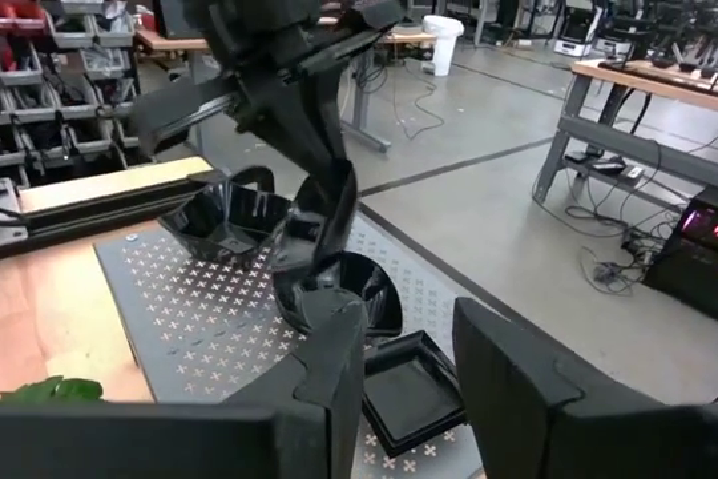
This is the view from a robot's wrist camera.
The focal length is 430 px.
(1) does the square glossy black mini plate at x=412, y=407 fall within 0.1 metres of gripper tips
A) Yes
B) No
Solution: B)
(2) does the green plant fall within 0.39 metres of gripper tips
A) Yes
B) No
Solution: A)
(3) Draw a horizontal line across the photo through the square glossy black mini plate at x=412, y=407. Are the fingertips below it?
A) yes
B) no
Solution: B)
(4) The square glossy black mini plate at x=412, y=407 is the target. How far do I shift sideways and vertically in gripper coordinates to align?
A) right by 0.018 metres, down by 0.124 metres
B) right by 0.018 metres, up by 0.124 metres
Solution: A)
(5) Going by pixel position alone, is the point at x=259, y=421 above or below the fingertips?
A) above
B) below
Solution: B)
